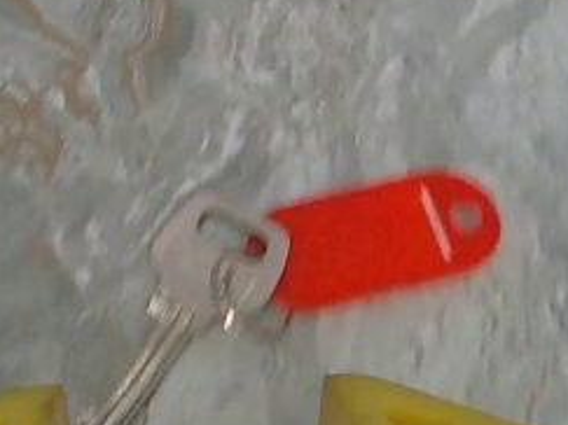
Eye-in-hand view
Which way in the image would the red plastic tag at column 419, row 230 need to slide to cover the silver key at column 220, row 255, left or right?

Left

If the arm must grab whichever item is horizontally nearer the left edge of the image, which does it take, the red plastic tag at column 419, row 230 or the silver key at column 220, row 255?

The silver key

